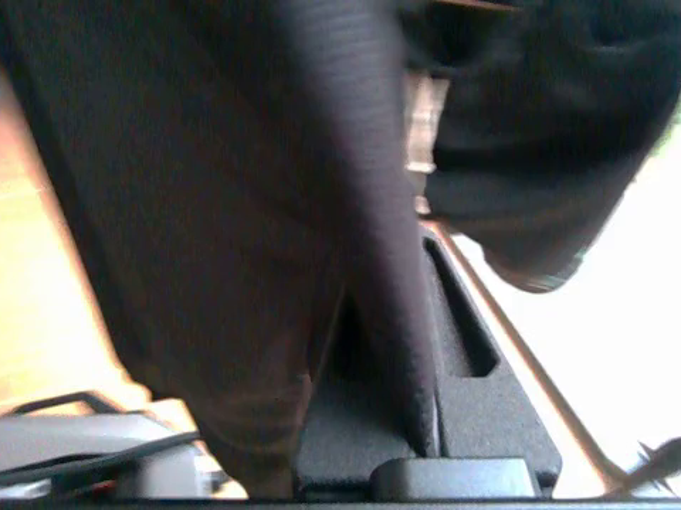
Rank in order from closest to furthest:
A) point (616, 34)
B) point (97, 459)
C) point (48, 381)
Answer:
point (616, 34)
point (97, 459)
point (48, 381)

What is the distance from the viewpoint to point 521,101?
1.397ft

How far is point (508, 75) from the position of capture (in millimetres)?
418

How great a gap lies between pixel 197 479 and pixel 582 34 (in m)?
0.86

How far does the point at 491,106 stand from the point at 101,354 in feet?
3.80

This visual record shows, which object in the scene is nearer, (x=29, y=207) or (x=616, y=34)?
(x=616, y=34)

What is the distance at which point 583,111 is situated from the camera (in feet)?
1.33

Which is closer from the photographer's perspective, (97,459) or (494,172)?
(494,172)

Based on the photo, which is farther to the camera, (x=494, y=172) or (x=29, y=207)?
(x=29, y=207)

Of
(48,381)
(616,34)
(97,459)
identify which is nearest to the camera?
(616,34)

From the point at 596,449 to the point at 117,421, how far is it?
105.3cm

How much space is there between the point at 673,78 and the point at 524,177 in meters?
0.15

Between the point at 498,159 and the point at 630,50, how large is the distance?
146 mm

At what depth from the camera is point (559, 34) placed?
0.38m

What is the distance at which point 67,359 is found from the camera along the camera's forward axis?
1192 mm

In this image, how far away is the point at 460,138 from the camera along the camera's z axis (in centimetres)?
47.2

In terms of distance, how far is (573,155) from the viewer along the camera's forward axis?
0.43 meters

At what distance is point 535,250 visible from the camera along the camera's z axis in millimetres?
513

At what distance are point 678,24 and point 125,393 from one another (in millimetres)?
1223

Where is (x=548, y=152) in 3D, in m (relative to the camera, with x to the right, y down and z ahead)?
(0.204, -0.102, 0.443)

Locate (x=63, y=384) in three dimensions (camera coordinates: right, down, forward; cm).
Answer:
(-68.4, 32.0, 114.5)

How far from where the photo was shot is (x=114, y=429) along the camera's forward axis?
84.9cm

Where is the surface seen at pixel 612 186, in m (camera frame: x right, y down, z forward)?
(0.260, -0.066, 0.426)
